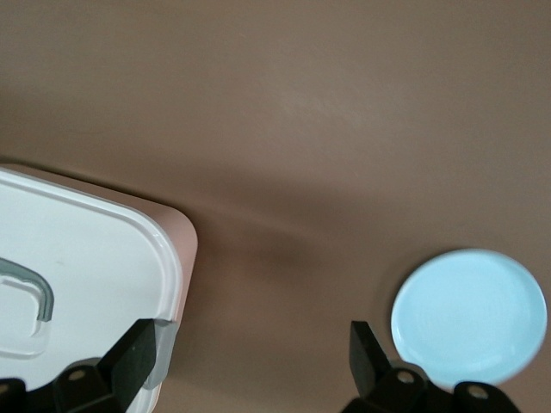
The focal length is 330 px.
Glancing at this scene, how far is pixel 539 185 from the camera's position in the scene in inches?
15.45

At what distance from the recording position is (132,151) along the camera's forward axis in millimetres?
423

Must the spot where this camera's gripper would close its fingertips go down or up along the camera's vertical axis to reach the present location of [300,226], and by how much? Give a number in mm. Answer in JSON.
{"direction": "up", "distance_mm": 36}

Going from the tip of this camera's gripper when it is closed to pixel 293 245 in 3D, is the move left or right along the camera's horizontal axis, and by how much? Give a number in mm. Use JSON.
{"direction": "right", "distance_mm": 31}

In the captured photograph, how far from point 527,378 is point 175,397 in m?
0.49

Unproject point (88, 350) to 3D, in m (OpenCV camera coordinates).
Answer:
(-0.179, 0.135, 0.312)

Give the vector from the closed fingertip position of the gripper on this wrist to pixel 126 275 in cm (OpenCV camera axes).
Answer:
(-12.4, 0.1, 13.3)

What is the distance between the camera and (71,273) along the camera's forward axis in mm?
301

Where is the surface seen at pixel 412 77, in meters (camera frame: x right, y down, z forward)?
(0.156, -0.150, 0.382)

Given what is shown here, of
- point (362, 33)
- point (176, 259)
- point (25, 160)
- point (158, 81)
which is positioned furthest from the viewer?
point (25, 160)

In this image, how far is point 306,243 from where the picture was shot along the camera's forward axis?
42.7 cm

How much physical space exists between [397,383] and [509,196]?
1.273ft

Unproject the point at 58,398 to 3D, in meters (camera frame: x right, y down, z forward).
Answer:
(-0.064, 0.056, 0.097)

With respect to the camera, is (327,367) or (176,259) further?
(327,367)

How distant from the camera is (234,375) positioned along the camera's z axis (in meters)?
0.47

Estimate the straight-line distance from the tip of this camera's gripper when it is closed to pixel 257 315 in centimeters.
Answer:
30.0

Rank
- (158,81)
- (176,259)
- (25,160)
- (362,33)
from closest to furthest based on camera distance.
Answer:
(176,259) → (362,33) → (158,81) → (25,160)

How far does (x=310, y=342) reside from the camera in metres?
0.45

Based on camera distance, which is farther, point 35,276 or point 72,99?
point 72,99

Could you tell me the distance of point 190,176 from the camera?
1.386ft

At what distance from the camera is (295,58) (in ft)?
1.27

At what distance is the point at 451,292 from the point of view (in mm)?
422

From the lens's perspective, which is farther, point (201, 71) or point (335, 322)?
point (335, 322)

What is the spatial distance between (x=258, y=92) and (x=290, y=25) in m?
0.08

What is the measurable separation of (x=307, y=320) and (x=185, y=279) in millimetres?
182

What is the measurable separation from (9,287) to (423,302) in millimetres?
456

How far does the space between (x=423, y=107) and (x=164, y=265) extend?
331 millimetres
